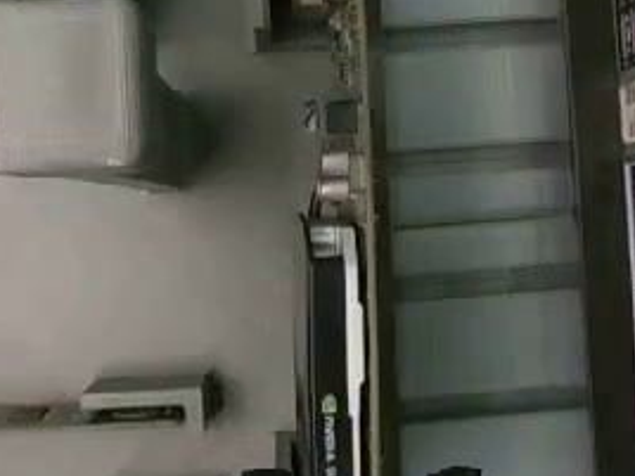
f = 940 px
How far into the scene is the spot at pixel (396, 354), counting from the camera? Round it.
30 centimeters
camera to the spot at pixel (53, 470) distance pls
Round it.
29 centimeters
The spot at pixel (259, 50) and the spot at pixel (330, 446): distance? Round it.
13 centimeters
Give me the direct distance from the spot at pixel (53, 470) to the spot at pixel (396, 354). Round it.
11 centimeters
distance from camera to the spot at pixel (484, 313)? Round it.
30 centimeters
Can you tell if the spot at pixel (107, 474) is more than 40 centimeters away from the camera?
Nope
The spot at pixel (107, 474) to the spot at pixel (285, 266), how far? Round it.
9 centimeters
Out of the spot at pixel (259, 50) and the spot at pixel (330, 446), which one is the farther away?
The spot at pixel (259, 50)
